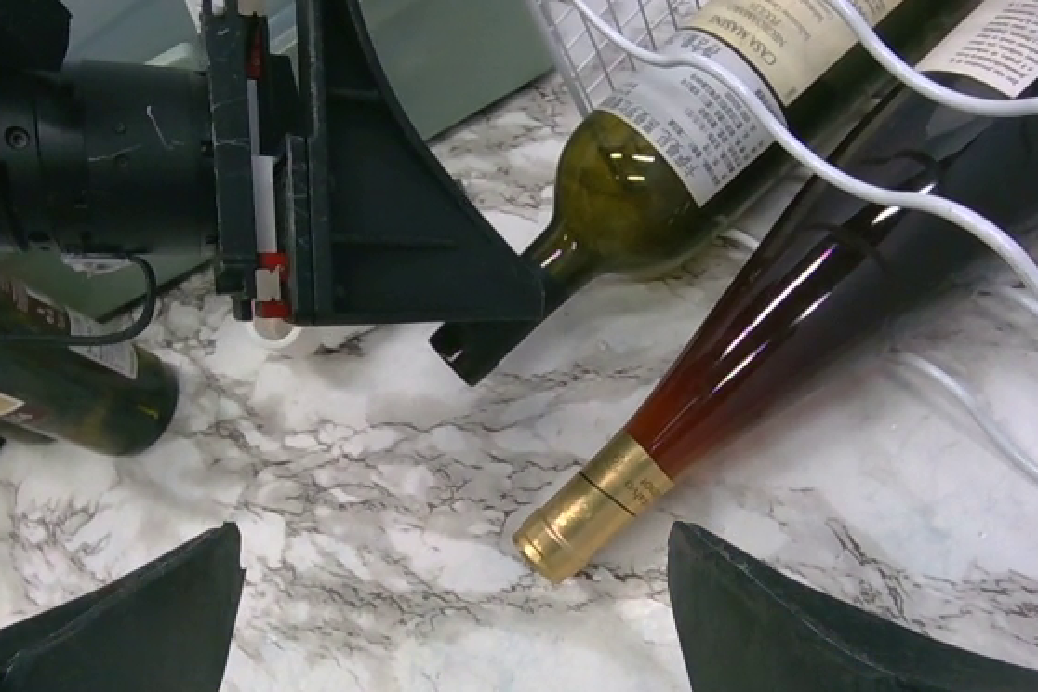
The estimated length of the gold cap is 6.2 cm.
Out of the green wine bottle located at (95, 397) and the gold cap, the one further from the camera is the green wine bottle.
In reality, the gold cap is 2.6 cm wide.
